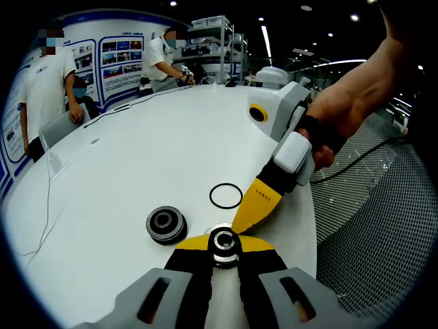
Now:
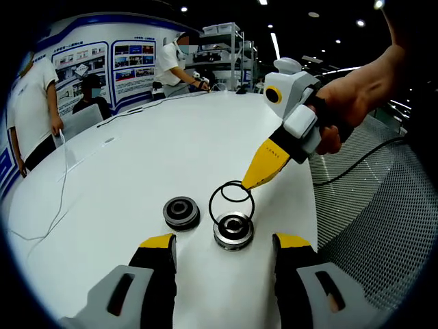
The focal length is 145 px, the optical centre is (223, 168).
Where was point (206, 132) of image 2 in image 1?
[193, 128]
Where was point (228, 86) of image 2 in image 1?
[218, 79]
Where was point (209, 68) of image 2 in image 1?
[198, 62]
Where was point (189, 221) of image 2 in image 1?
[174, 236]
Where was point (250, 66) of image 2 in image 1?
[239, 59]
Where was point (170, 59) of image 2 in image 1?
[156, 54]
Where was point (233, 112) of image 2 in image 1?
[222, 105]
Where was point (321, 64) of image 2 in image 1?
[312, 57]
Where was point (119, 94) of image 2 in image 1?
[107, 91]
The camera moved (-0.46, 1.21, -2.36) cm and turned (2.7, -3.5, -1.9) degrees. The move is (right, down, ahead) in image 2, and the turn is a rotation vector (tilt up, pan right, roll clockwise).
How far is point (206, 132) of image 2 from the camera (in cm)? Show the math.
Same point in image 1: (193, 128)
Lens distortion: small
Without the rotation = (193, 128) rotated by (-2.7, 3.5, 1.9) degrees = (204, 135)
Shift in y = 135 - 132 = 3 px, too small to triangulate
Estimated depth ≈ 41.2 cm
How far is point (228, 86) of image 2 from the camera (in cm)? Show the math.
Same point in image 1: (218, 79)
Lens distortion: too large to triangulate
Estimated depth ≈ 234.0 cm
